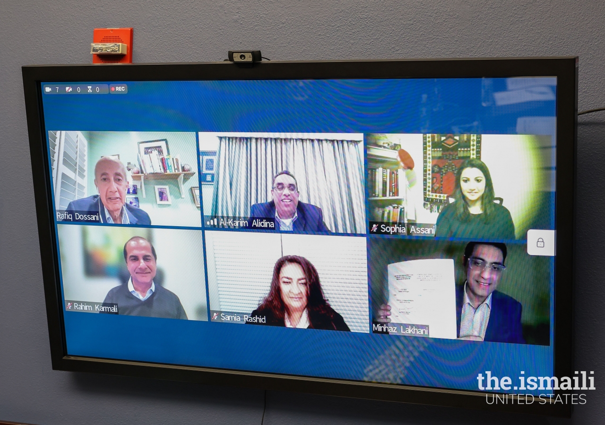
**Question:** Would the red plastic alarm box at <114, 38> make it through a 0.046 m-wide passage? Reply YES or NO.
**Answer:** NO

**Question:** The flat screen monitor at <311, 226> length? Tell me briefly.
**Answer:** My estimate is 1.45 m.

**Question:** How far off is the flat screen monitor at <311, 226> from the red plastic alarm box at <114, 38>? Tell me briefly.
**Answer:** Straight line: 0.81 m.

